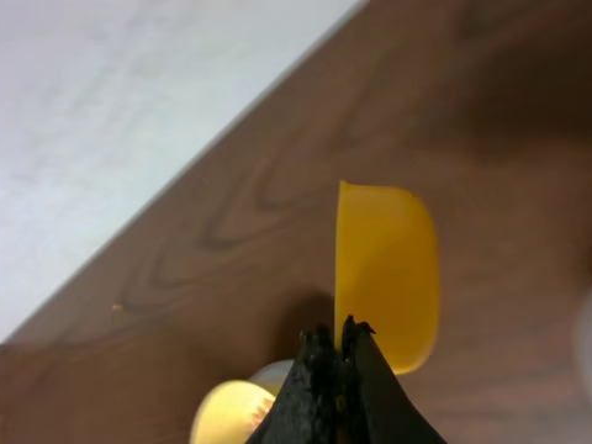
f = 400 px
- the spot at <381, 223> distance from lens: 11.5 centimetres
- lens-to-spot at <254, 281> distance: 40.4 centimetres
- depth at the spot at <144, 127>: 42.8 centimetres
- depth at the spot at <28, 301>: 73.5 centimetres
